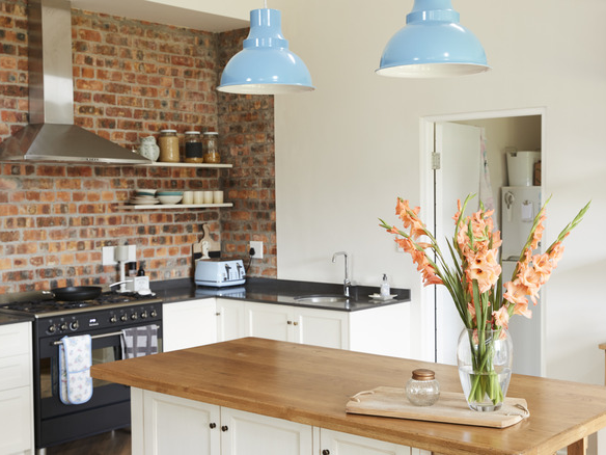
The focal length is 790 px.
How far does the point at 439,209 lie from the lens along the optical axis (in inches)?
202

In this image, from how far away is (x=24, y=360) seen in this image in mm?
4420

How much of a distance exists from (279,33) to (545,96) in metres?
2.07

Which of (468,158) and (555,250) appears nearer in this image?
(555,250)

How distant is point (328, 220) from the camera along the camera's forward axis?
5.56 metres

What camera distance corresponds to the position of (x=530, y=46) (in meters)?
4.46

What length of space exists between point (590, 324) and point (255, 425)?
91.6 inches

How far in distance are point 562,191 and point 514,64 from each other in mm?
802

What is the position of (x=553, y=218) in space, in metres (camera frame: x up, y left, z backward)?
(0.05, -1.42, -4.39)

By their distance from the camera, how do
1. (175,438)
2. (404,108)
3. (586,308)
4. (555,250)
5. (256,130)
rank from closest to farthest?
(555,250)
(175,438)
(586,308)
(404,108)
(256,130)

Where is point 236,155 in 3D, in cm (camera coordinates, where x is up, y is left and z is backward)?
(56, 52, -614)

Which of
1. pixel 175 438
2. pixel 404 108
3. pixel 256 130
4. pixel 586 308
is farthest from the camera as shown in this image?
pixel 256 130

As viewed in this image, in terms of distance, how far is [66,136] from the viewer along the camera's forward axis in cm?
484

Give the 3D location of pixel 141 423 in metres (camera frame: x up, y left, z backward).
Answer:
(-0.78, 0.64, -3.16)

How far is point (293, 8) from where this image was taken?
5694 millimetres

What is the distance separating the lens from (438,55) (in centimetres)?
238

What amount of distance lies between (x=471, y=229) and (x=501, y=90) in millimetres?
2654

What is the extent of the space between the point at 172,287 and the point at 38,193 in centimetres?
125

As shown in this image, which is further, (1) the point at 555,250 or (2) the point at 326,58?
(2) the point at 326,58

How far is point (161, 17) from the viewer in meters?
5.63

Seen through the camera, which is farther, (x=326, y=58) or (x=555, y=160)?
(x=326, y=58)

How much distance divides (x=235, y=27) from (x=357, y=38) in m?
1.15

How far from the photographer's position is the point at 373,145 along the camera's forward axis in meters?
5.27
